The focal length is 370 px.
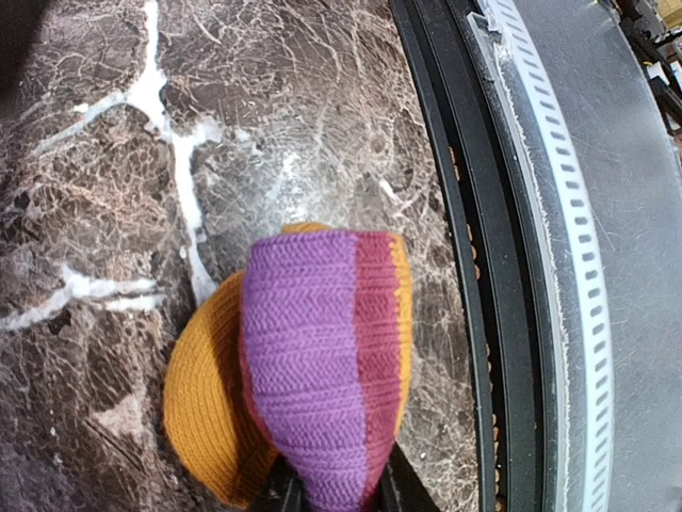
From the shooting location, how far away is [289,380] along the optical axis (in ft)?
0.225

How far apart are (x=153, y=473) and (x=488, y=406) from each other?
0.129 meters

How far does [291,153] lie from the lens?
0.121 metres

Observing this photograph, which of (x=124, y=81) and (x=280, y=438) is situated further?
(x=124, y=81)

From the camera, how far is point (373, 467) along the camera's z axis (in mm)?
67

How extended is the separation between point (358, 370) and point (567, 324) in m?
0.148

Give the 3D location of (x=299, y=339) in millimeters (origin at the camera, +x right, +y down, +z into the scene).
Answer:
(-6, 16, 70)

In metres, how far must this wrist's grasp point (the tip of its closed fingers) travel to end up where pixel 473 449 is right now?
0.075

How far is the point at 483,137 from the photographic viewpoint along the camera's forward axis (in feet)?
0.531

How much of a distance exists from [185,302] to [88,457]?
0.057 m

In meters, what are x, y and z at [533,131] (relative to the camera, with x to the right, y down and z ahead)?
(0.113, -0.071, 0.176)

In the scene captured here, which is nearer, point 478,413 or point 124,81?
point 124,81

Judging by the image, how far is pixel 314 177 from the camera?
12.3 centimetres

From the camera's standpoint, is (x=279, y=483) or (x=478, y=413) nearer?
(x=279, y=483)

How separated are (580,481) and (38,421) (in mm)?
258

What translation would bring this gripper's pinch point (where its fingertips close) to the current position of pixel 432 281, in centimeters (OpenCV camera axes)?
(3.6, -4.3, 4.4)

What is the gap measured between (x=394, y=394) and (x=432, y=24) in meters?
0.186

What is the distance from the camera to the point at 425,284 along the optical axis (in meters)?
0.133

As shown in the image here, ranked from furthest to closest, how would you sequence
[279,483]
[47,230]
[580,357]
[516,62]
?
1. [516,62]
2. [580,357]
3. [47,230]
4. [279,483]

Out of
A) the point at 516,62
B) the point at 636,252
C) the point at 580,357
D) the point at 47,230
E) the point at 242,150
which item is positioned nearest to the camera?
the point at 47,230

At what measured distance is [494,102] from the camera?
17.2cm

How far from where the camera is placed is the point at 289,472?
0.225 ft

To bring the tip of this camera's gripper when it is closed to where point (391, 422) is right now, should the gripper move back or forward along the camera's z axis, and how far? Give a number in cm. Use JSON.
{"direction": "back", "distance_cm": 1.8}

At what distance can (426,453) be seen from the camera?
0.399 ft

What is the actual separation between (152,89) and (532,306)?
184 mm

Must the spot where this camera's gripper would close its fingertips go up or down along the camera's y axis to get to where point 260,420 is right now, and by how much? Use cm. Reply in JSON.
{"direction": "up", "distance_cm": 1.7}

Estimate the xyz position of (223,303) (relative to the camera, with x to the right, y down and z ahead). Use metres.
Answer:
(-0.027, 0.011, 0.088)
